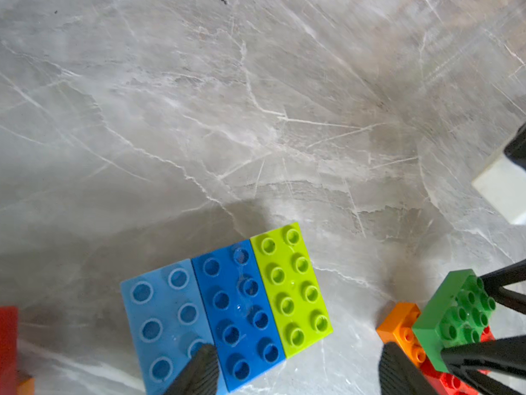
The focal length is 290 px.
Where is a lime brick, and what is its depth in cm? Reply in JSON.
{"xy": [281, 255], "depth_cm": 16.5}
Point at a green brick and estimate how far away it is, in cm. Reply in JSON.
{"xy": [452, 320], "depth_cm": 19.1}
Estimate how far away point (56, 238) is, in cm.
15.4
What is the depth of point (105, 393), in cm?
14.7
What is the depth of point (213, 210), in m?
0.194
